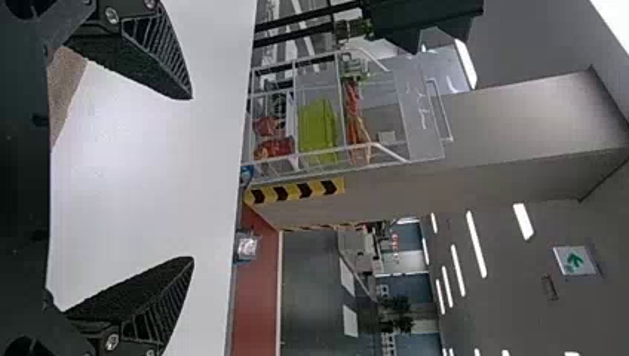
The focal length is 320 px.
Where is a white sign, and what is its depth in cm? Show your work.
Position in the image: (574, 261)
Edges: (575, 246), (575, 275)
Apparent size = 275 - 246 = 29 px
True size ≈ 23.0 cm
Depth = focal length · true size / apparent size = 320 · 23.0 / 29 = 253.8 cm
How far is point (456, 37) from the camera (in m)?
2.27
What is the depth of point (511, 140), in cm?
223.3
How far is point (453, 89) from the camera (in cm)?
269.8
